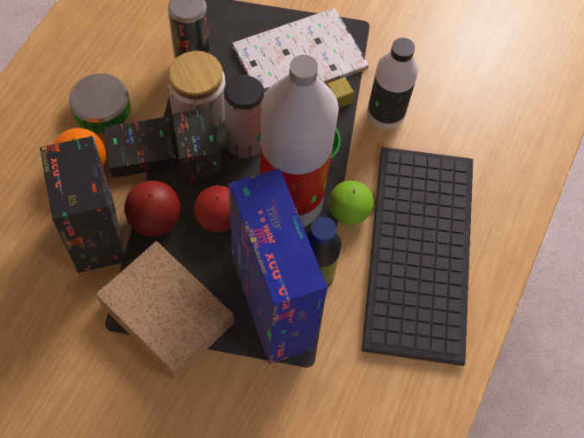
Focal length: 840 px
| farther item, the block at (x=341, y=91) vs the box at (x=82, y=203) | the block |
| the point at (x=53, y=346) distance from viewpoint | 106cm |
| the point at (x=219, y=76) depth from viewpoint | 113cm |
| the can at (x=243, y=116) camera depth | 109cm |
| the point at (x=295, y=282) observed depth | 88cm |
